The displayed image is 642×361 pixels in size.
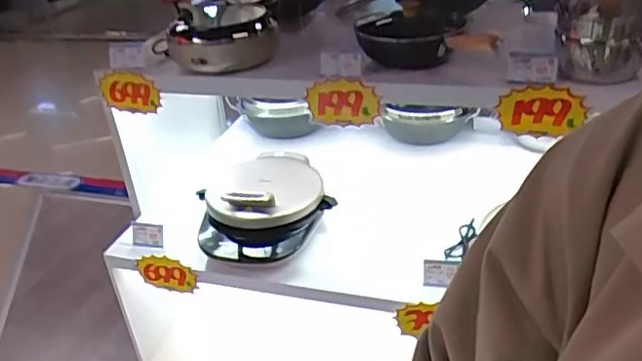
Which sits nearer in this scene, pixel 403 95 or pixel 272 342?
pixel 403 95

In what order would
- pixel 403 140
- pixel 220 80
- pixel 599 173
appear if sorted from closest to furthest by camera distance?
pixel 599 173, pixel 220 80, pixel 403 140

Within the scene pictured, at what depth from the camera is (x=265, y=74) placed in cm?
131.8

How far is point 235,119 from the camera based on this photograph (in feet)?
6.47

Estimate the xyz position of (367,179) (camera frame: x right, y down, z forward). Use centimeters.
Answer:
(12.8, -0.4, 157.0)

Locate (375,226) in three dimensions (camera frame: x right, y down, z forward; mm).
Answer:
(153, 131, 1603)

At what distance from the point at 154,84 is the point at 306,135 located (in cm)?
63.2

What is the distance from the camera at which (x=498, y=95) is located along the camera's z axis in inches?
45.26

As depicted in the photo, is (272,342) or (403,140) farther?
(403,140)

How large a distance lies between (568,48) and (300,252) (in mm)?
736

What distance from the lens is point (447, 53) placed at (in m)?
1.23

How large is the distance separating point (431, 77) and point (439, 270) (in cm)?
42.5

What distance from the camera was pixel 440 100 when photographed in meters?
1.24

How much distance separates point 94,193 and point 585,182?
258.5cm

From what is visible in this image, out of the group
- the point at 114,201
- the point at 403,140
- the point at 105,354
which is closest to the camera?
the point at 403,140

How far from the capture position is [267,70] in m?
1.30

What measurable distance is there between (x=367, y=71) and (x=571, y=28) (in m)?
0.43

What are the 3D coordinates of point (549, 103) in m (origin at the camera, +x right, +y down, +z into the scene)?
(0.457, -0.153, 1.134)

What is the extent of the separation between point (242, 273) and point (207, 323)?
24.3 cm

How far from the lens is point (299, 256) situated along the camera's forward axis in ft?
4.45

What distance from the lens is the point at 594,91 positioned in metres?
1.11

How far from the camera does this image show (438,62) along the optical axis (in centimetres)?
124.5

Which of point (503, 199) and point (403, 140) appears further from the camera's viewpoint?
point (503, 199)
